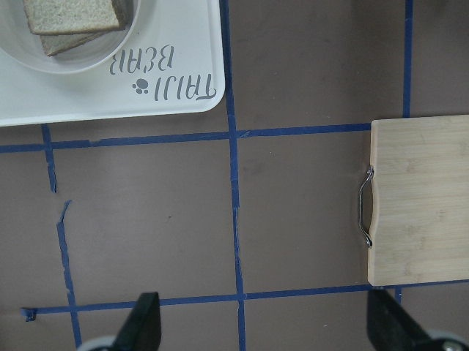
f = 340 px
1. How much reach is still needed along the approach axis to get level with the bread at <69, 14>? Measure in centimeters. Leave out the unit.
25.5
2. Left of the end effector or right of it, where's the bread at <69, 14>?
left
